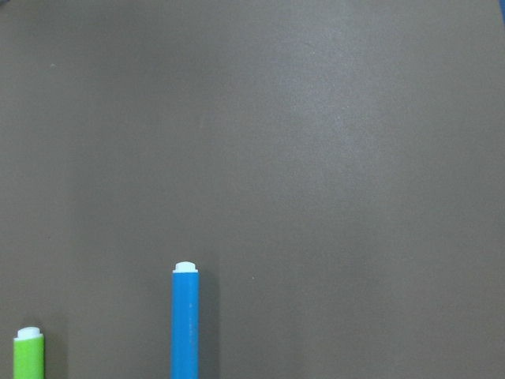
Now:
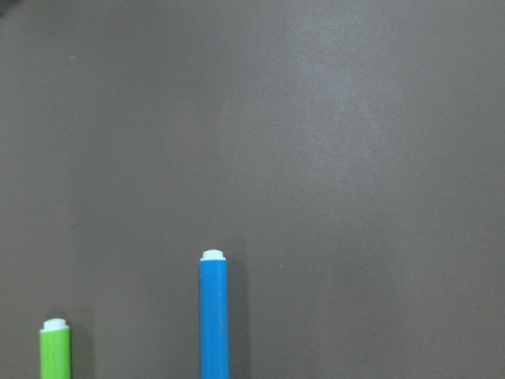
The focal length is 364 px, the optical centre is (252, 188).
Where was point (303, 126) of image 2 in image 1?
[279, 140]
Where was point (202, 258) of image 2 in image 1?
[174, 270]
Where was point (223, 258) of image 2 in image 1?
[195, 270]
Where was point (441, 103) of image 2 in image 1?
[414, 119]
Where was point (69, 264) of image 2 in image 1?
[45, 273]
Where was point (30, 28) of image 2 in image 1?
[11, 34]
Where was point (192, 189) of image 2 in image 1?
[168, 200]
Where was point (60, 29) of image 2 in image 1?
[41, 36]
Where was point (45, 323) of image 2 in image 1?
[19, 331]
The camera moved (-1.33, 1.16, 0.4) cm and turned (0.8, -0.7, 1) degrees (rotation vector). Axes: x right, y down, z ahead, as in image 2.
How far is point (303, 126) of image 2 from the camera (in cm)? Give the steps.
In image 1: (279, 140)
Lens distortion: small
With the camera's turn undone = (279, 140) rotated by (-0.8, 0.7, -1) degrees = (283, 145)
Disparity in x = 283 - 303 = -20 px
Pixels from centre = 283 - 252 = 31 px
Depth = (focal length * move right - pixels from centre * move ahead) / disparity = (364 * (-1.33) - 31 * 0.4) / (-20) = (-484.12 - 12.4) / (-20) = -496.52 / (-20) = 24.8 cm
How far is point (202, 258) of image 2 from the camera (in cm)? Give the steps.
In image 1: (174, 270)
Lens distortion: small
With the camera's turn undone = (174, 270) rotated by (-0.8, 0.7, -1) degrees = (180, 276)
Disparity in x = 180 - 202 = -22 px
Pixels from centre = 180 - 252 = -72 px
Depth = (focal length * move right - pixels from centre * move ahead) / disparity = (364 * (-1.33) - (-72) * 0.4) / (-22) = (-484.12 - (-28.8)) / (-22) = -455.32 / (-22) = 20.7 cm
